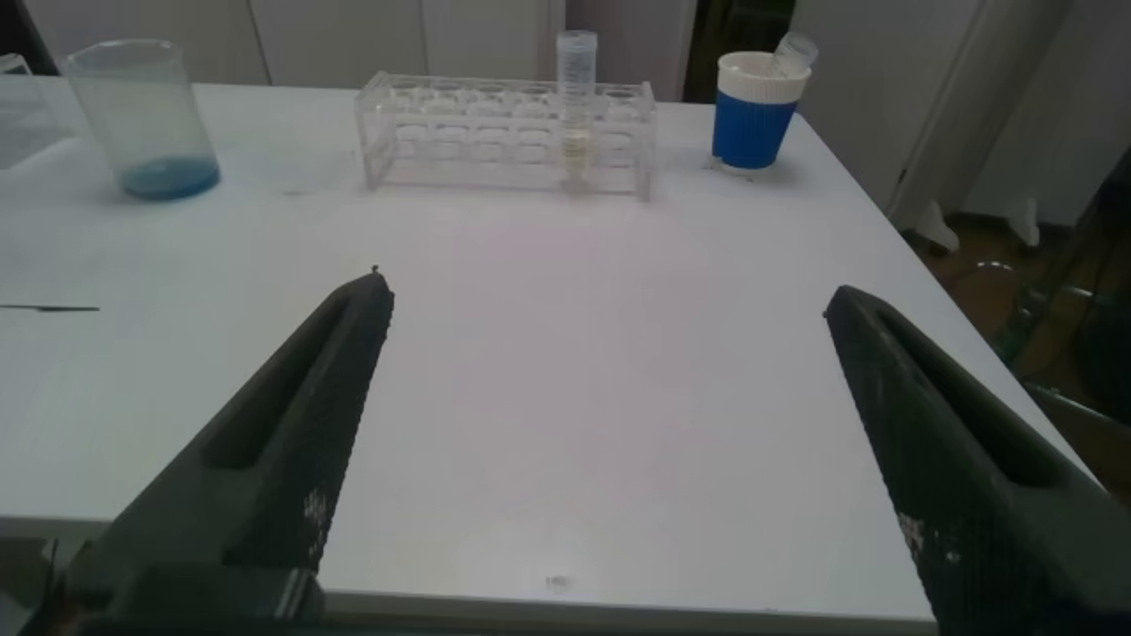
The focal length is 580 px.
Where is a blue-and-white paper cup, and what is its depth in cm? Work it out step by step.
Position in the image: (760, 94)
Opposite edges: (724, 165), (770, 54)
Apparent span = sqrt((770 - 724)^2 + (165 - 54)^2) = 120 px
Physical span ≈ 10.2 cm
Depth = focal length * physical span / apparent span = 580 * 10.2 / 120 = 49.3 cm
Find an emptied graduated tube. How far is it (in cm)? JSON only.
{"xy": [575, 41], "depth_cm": 42.5}
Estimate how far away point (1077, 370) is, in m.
1.242
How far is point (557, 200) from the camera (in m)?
0.477
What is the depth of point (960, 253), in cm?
166.8
